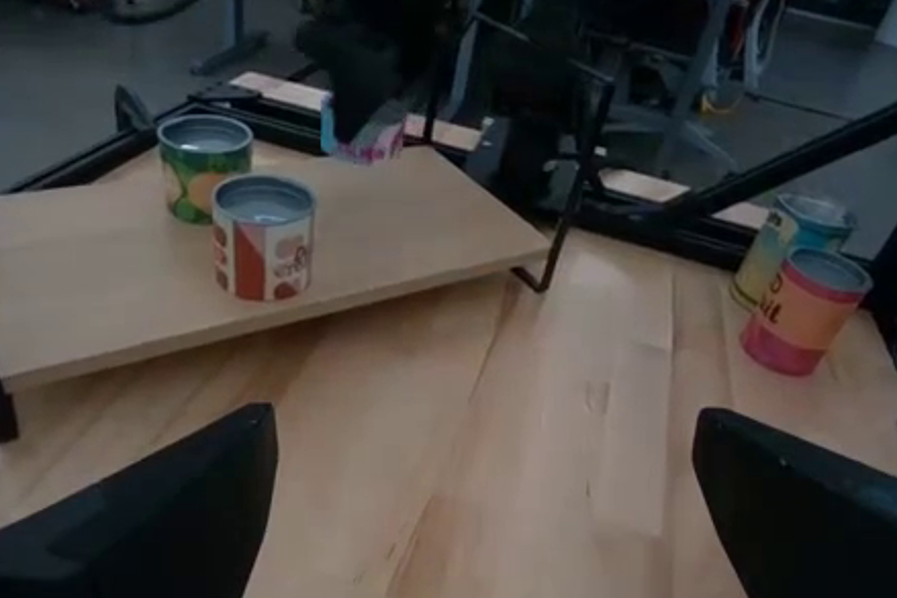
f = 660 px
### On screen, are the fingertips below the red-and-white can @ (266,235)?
Yep.

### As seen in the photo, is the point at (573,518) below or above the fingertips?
The point at (573,518) appears below the fingertips in the photo.

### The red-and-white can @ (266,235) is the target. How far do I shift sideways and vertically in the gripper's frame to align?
Shift 113mm left and 26mm down.

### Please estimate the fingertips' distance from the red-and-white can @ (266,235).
About 312mm straight-line.

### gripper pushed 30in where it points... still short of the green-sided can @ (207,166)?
nope

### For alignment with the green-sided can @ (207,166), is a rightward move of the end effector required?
nope

